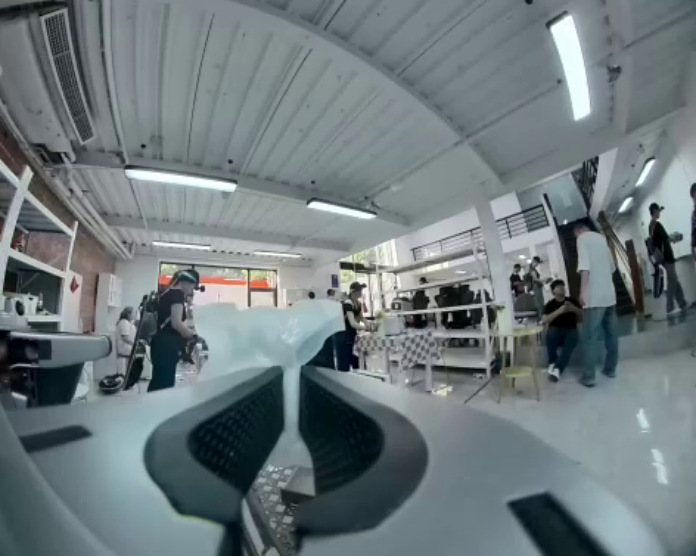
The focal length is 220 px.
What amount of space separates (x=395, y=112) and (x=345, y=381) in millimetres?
2454

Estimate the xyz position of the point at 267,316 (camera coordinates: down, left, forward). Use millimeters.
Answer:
(21, 42, 113)

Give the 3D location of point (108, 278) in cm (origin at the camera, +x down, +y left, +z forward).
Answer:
(10.9, 463.0, 281.9)

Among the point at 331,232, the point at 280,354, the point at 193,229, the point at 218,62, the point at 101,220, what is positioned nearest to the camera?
the point at 280,354

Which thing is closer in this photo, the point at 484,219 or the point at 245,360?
the point at 245,360

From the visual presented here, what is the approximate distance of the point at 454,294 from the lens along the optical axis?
12.912 ft

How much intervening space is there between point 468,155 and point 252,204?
10.175 feet

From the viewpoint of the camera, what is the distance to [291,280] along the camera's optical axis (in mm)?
4706

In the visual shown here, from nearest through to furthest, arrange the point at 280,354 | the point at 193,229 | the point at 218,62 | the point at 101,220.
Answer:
the point at 280,354 → the point at 218,62 → the point at 101,220 → the point at 193,229

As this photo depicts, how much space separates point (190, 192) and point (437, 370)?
4658mm

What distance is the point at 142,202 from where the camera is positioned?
2490 millimetres

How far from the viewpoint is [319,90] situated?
1514 millimetres

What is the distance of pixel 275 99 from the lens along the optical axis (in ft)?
4.899

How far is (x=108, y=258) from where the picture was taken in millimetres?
3080

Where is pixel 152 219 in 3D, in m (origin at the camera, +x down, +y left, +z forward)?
(-1.067, 3.575, 3.030)

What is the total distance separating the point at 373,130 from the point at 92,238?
5.087 meters

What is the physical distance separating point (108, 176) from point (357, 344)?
13.680 ft

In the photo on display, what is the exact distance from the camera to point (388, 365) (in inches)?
126.52

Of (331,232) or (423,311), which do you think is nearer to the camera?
(423,311)

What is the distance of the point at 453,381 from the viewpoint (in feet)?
9.634

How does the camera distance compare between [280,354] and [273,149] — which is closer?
[280,354]

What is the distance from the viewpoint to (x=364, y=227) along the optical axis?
466.5 centimetres

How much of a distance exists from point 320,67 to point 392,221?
9.988ft
